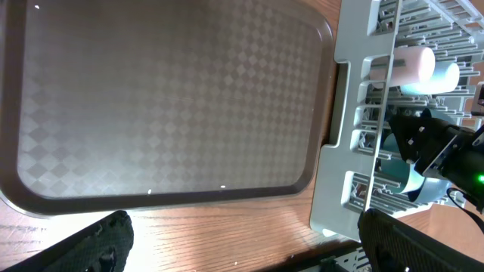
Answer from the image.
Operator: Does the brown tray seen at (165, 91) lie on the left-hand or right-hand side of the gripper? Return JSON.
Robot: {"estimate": "left"}
